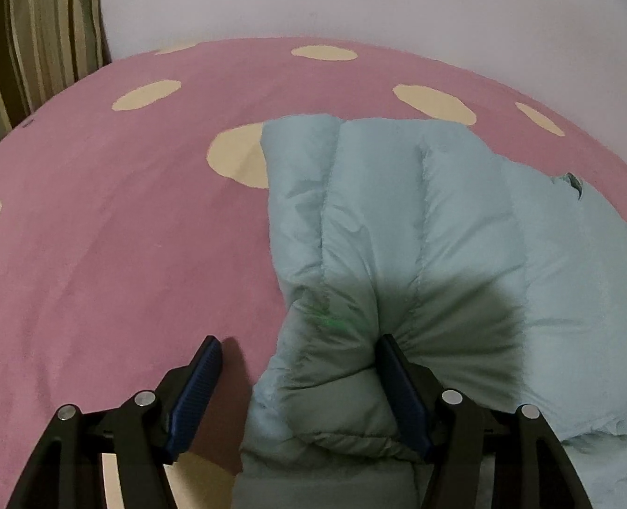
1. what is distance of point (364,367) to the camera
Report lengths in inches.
Somewhere near 4.1in.
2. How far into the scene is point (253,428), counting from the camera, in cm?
Its depth is about 9.5cm.
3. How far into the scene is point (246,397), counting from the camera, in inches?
Around 4.4in.
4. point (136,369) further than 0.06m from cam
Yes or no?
yes
